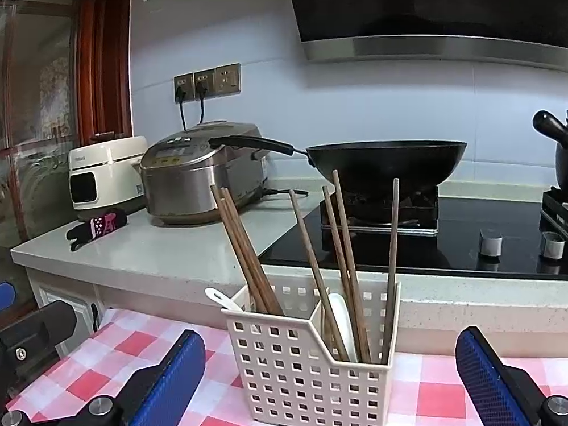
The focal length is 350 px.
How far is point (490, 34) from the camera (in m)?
0.654
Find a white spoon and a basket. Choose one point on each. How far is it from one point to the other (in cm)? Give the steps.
White spoon: at (219, 298), depth ≈ 29.7 cm
Basket: at (295, 385), depth ≈ 30.6 cm
Difference in the image plane ≈ 10.6 cm
Depth difference = 30.6 − 29.7 = 0.9 cm
Total distance = √(difference in the image plane² + depth difference²) = √(10.6² + 0.9²) = 10.6 cm
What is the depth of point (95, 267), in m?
0.542
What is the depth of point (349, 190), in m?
0.643
